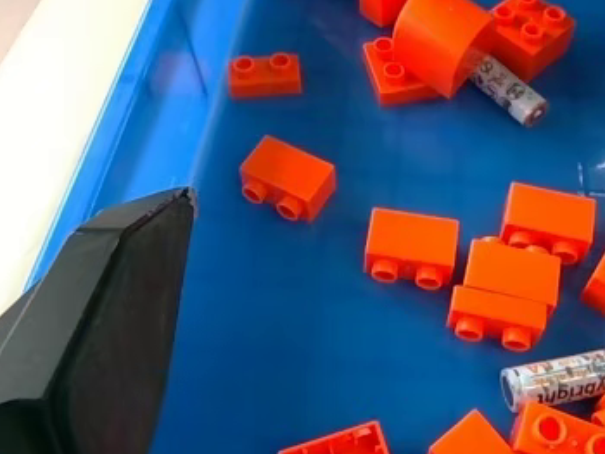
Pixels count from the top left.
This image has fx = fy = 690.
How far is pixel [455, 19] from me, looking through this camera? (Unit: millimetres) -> 244 mm.
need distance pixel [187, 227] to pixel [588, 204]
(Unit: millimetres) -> 170 mm.
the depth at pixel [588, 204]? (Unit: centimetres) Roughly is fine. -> 22 cm.
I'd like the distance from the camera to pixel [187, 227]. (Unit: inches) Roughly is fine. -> 4 in.
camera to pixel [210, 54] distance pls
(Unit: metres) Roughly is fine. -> 0.27 m.
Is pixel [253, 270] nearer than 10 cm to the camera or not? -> No.
